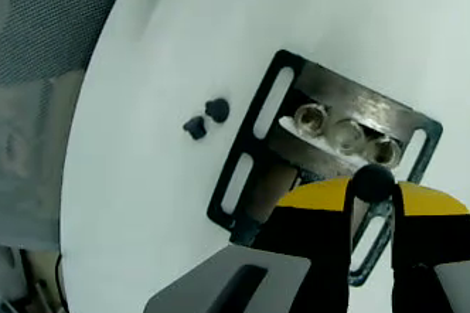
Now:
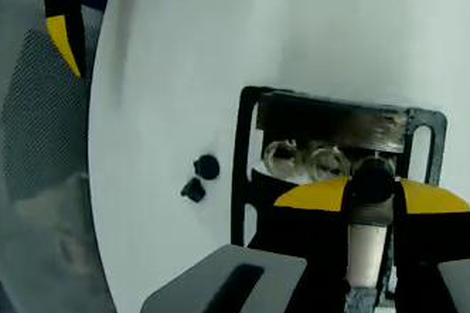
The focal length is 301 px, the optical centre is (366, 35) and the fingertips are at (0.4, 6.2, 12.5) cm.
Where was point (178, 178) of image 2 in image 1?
[184, 112]
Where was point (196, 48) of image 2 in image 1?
[241, 0]
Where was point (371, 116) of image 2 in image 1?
[390, 106]
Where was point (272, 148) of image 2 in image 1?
[304, 109]
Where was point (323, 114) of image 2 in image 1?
[350, 92]
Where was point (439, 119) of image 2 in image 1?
[437, 128]
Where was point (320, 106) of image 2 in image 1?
[348, 85]
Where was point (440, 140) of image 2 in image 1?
[432, 145]
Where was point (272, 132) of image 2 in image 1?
[304, 97]
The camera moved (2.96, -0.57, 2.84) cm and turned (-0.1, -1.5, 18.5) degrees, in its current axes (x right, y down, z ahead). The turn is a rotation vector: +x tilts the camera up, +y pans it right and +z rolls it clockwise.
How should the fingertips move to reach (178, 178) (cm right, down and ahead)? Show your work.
Match in image 1: (184, 112)
Lens distortion: too large to triangulate
Depth ≈ 17.8 cm
Right of the camera ≈ -14.4 cm
Down from the camera ≈ 10.9 cm
Offset = (right, down, depth) - fingertips = (-14.4, 10.9, 17.8) - (0.4, 6.2, 12.5) = (-14.8, 4.7, 5.3) cm
Between the fingers? no
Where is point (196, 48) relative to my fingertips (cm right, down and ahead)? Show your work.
Match in image 1: (241, 0)
Lens distortion: too large to triangulate
Depth ≈ 20.0 cm
Right of the camera ≈ -12.8 cm
Down from the camera ≈ 1.0 cm
Offset = (right, down, depth) - fingertips = (-12.8, 1.0, 20.0) - (0.4, 6.2, 12.5) = (-13.2, -5.2, 7.5) cm
Between the fingers? no
